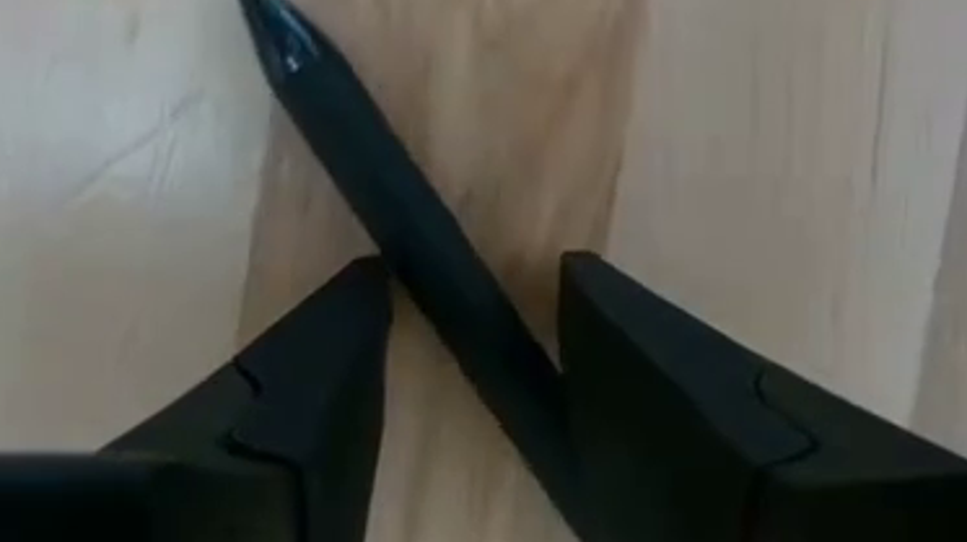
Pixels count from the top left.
Prompt: Which way should the gripper move sideways to get away from the black pen at 369,172, left or right?
Response: right

Prompt: In the displayed image, does the black pen at 369,172 lie down or up relative to the shaft at 460,312?
Response: up

